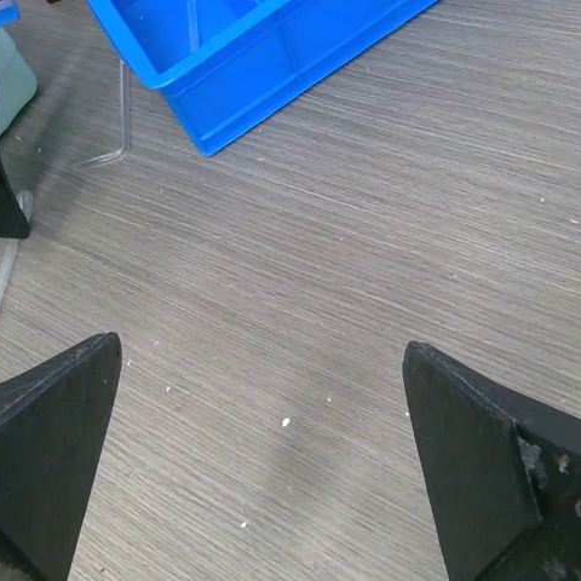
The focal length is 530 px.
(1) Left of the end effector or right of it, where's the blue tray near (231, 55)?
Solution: Left.
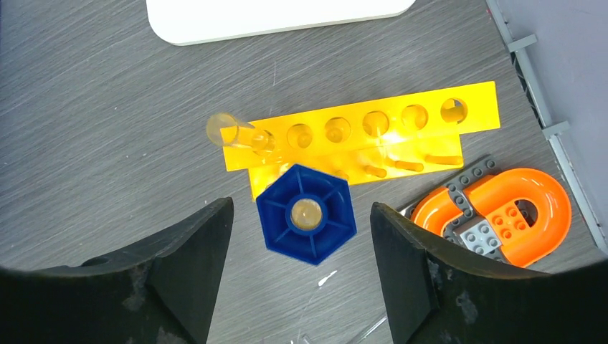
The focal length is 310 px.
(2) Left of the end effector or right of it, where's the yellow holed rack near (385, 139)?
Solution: Right.
